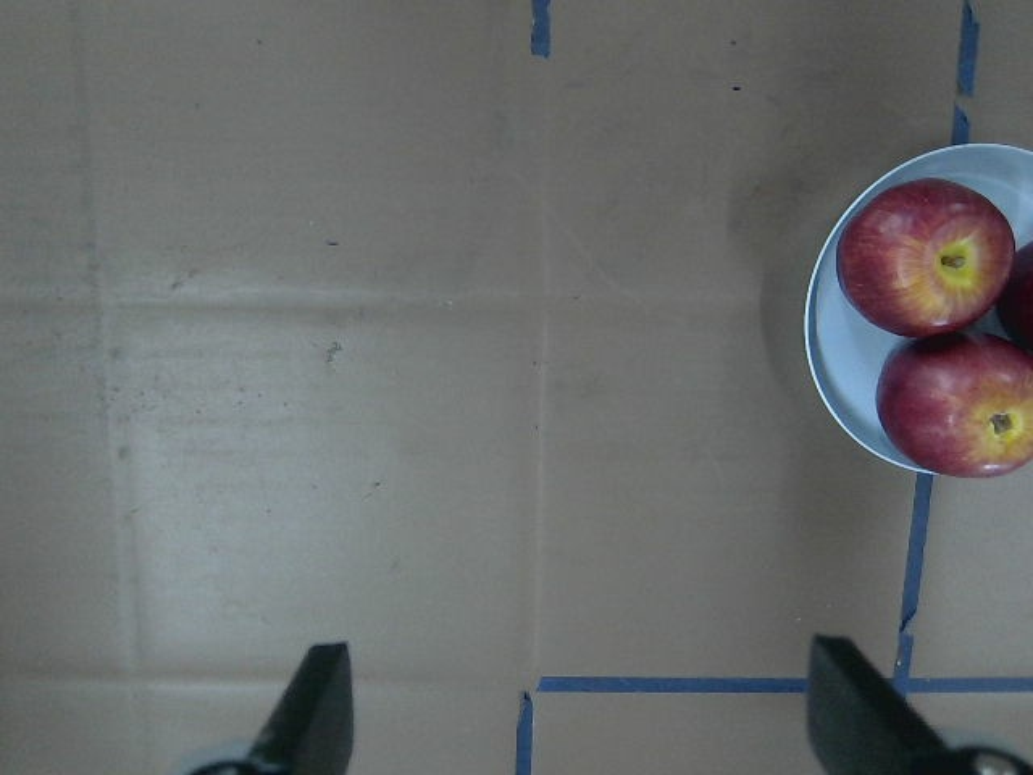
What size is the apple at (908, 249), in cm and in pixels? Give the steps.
True size: about 7.8 cm
Edge pixels: (849, 219), (998, 294)
Size in pixels = sqrt((998 - 849)^2 + (294 - 219)^2) = 167 px
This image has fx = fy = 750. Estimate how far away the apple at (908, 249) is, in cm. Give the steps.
Depth = focal length * true size / size in pixels = 750 * 7.8 / 167 = 35.0 cm
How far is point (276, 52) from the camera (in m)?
0.400
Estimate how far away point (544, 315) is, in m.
0.428
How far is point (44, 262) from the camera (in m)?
0.417
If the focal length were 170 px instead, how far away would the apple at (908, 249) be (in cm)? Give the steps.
Depth = focal length * true size / size in pixels = 170 * 7.8 / 167 = 7.9 cm
